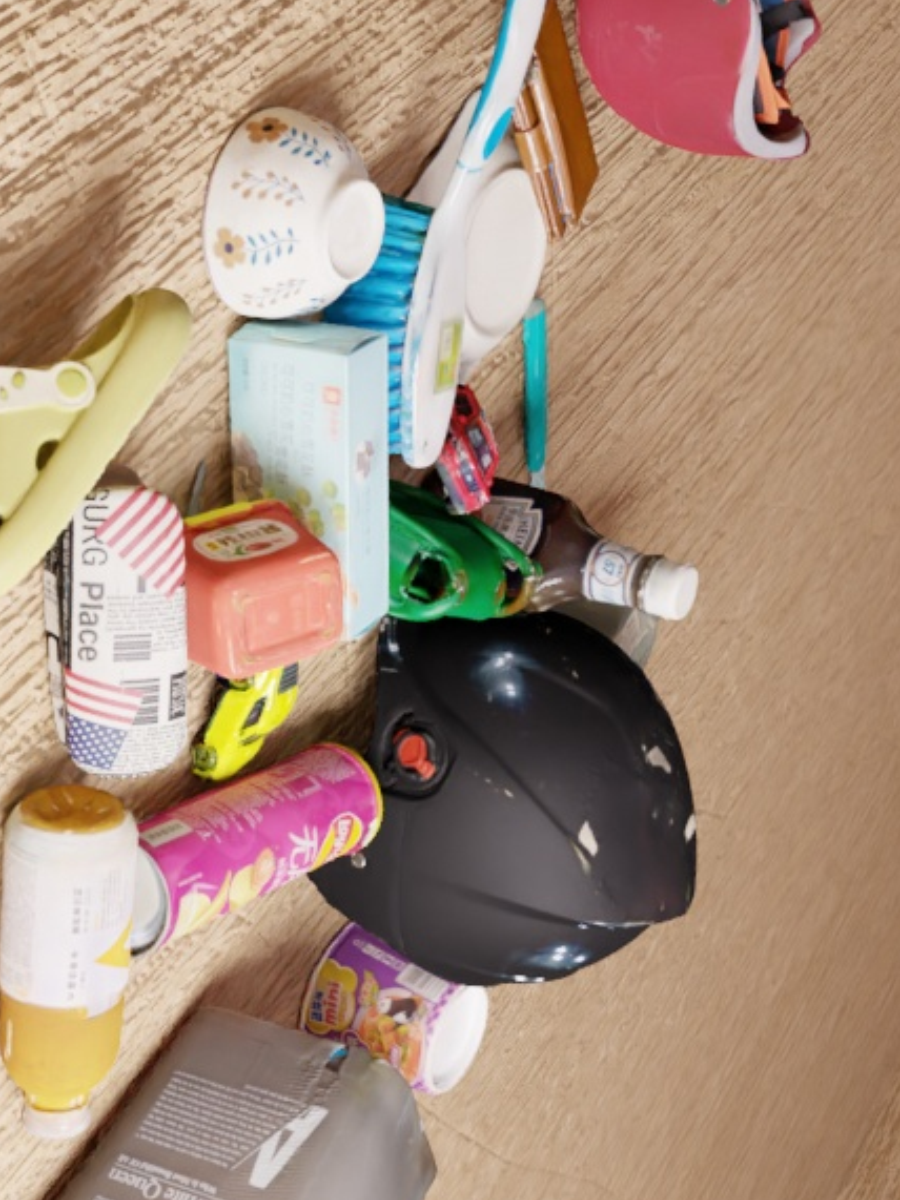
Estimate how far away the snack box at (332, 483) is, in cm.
107.3
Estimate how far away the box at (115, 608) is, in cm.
96.5
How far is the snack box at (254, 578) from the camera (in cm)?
101.7
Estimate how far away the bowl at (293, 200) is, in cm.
103.0
